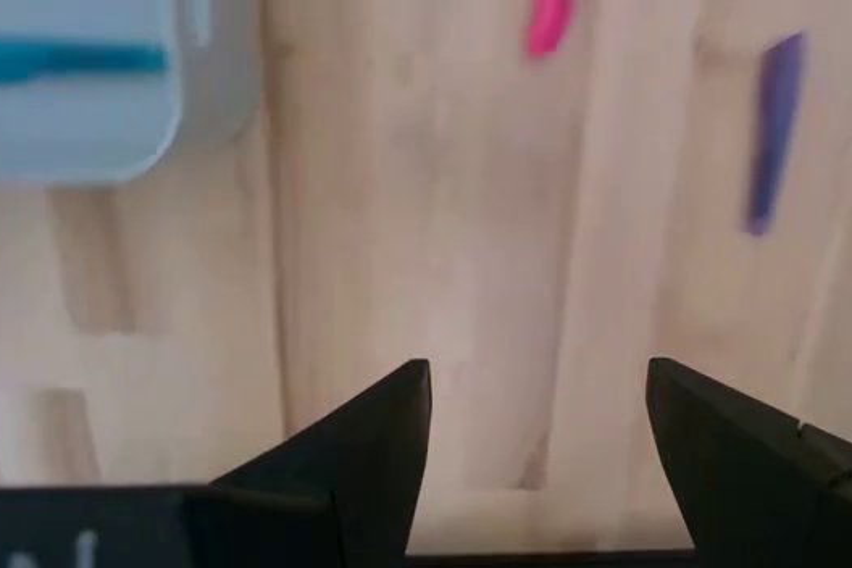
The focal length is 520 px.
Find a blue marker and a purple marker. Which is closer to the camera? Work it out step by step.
Blue marker: pixel (16, 62), depth ≈ 20.3 cm
Purple marker: pixel (785, 57), depth ≈ 23.0 cm
Depths: 20.3 < 23.0
Answer: blue marker
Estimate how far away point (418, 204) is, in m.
0.239
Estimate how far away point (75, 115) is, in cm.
21.2
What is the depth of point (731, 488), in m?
0.075
